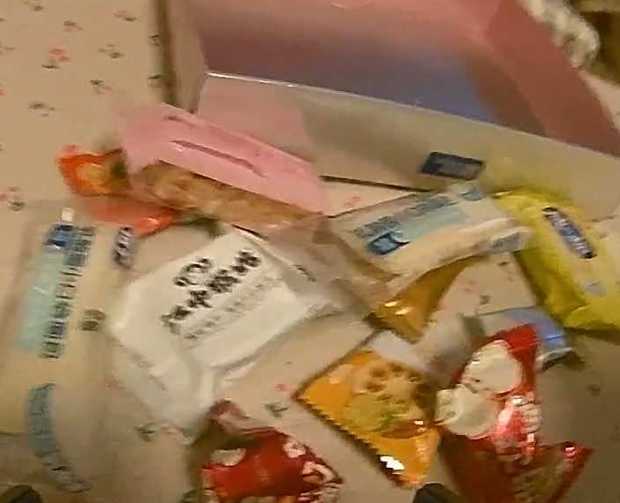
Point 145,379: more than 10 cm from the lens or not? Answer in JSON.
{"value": true}
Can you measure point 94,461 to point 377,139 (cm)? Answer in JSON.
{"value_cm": 18.1}
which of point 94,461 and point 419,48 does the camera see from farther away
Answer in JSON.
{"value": "point 419,48"}
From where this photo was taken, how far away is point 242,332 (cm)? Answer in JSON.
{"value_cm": 22.4}
